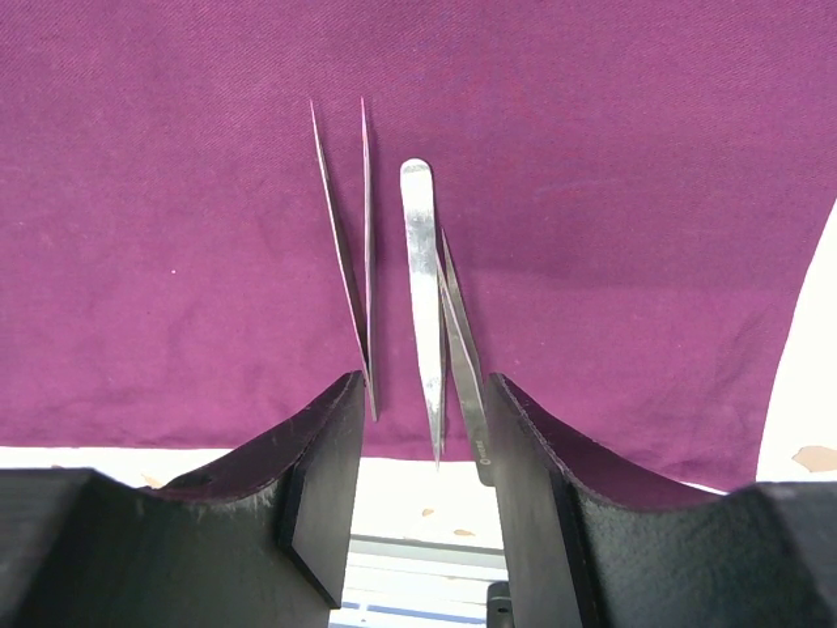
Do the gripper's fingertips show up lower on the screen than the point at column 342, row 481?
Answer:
No.
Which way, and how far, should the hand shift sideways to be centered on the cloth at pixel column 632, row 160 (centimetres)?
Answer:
6.1 cm to the right, more or less.
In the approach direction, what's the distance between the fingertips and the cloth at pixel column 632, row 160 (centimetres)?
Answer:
5.2 cm forward.
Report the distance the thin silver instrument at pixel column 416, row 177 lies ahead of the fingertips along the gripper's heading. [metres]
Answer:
0.059 m from the fingertips.
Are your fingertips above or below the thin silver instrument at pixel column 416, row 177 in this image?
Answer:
The fingertips appear below the thin silver instrument at pixel column 416, row 177 in the image.
